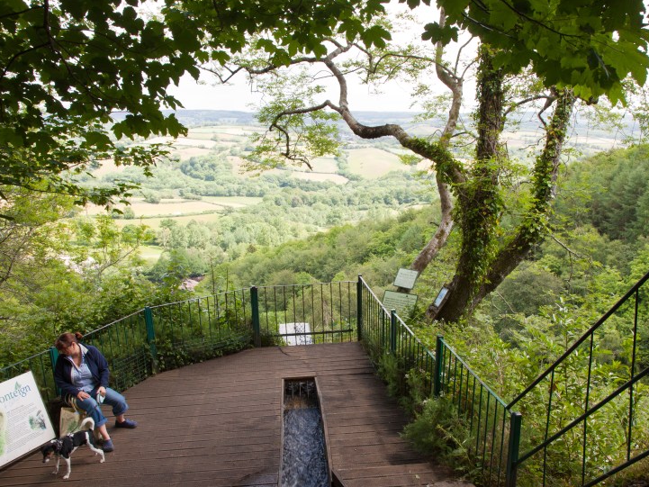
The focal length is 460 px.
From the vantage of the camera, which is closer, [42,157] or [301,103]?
[42,157]

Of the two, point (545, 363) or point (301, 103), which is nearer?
point (545, 363)

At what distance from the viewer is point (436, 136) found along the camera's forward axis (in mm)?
11921

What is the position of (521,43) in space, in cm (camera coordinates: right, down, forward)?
(114, -115, 264)

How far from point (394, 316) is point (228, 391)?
9.31ft

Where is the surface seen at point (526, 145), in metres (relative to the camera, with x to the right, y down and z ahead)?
(4.67, -2.27, 10.50)

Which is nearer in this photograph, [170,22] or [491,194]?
[170,22]

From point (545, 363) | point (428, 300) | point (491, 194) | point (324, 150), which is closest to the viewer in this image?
point (545, 363)

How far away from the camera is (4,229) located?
1054cm

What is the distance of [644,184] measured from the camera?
3769 cm

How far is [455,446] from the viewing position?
4819 millimetres

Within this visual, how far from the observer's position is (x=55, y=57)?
9.75ft

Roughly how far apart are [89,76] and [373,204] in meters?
51.5

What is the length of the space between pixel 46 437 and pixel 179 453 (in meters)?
1.73

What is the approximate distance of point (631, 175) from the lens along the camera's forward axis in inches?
1505

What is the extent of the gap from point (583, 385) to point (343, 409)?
3.06m

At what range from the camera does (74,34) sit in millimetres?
3164

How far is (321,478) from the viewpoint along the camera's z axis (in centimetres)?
551

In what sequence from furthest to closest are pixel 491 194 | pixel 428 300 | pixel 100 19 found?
pixel 428 300 → pixel 491 194 → pixel 100 19

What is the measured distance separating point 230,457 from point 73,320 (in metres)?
3.80

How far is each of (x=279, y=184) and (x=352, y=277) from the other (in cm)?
3831

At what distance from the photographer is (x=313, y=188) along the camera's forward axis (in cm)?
6604

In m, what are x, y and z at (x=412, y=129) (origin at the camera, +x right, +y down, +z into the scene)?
(2.51, -3.23, 13.03)
